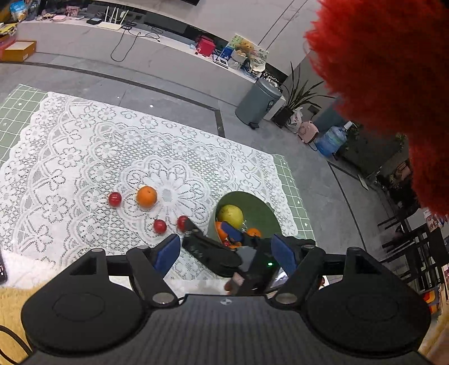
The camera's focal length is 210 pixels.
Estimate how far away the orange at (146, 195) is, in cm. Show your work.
True size ≈ 4.8 cm
Edges: (144, 207), (149, 186)
Size in the image = sqrt((149 - 144)^2 + (207 - 186)^2) = 22 px
Distance from the camera = focal length * true size / size in the image = 210 * 4.8 / 22 = 45.8 cm
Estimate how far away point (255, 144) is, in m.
1.733
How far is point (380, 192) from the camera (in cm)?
359.3
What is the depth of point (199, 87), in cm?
172.8
